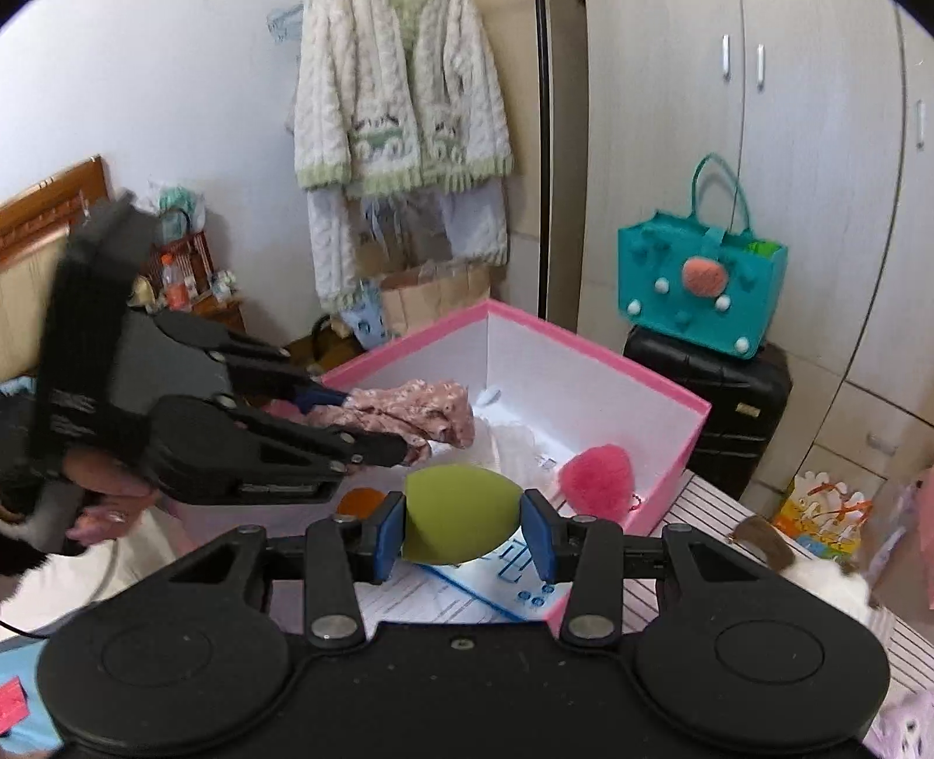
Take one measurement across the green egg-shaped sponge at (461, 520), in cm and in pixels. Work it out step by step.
Real size ≈ 3.3 cm
Opposite edges: (459, 563), (464, 465)
Size in pixels = √((464 − 459)² + (563 − 465)²) = 98 px
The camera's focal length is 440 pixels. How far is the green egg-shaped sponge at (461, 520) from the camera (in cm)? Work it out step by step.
Depth = focal length × real size / size in pixels = 440 × 3.3 / 98 = 14.8 cm
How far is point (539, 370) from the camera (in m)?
0.353
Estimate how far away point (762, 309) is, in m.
0.612
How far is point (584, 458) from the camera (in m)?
0.313
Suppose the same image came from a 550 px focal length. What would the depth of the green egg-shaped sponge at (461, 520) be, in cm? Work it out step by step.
Depth = focal length × real size / size in pixels = 550 × 3.3 / 98 = 18.5 cm
